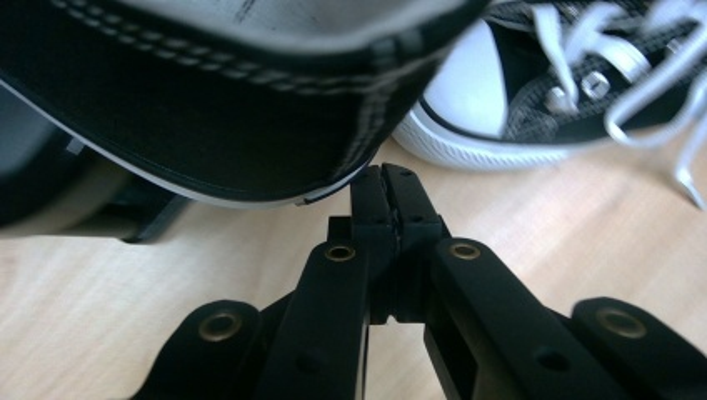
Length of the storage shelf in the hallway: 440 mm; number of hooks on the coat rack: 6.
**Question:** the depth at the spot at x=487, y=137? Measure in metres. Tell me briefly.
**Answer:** Seen from the camera, the spot at x=487, y=137 lies at a depth of 0.165 metres.

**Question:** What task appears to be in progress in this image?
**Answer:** The gripper appears to be grasping or moving a black shoe.

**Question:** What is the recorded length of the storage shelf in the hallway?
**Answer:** The storage shelf in the hallway is recorded as 440 mm long.

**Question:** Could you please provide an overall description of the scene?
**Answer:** A black two-fingered gripper extends from the bottom of the view toward a dark shoe with pale stitching that fills much of the upper left. To the right is a black sneaker with a white toe cap and white laces. Both are seen above a pale surface with a wood-grain appearance.

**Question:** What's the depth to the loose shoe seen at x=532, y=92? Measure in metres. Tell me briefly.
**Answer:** The loose shoe seen at x=532, y=92 has a depth from the camera of 0.156 metres.

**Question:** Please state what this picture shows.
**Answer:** The picture shows a black gripper reaching toward a black shoe with white stitching, with a black and white lace-up sneaker nearby on a light wood-look surface.

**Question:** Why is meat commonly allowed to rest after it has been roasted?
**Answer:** Resting helps the meat retain its juices when it is carved.

